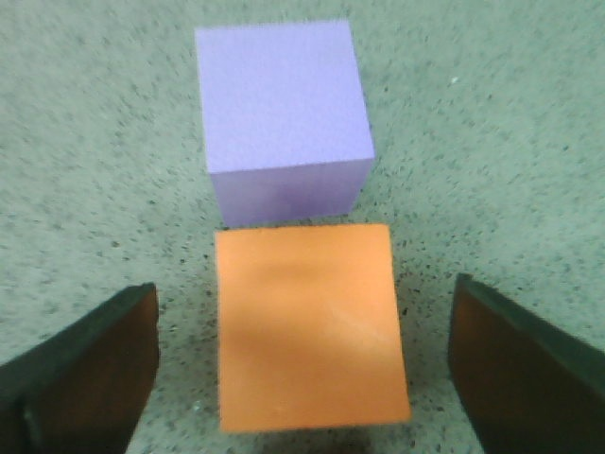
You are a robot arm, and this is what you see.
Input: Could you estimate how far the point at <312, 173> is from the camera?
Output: 173 millimetres
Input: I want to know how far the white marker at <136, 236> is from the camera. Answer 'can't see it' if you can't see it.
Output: can't see it
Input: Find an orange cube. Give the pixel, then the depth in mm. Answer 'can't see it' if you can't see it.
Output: <307, 325>, 146 millimetres
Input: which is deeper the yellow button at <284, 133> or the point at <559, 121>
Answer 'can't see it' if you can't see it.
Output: can't see it
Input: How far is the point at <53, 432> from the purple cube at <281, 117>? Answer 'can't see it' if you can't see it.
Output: 125 millimetres
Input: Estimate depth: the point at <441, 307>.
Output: 209 millimetres
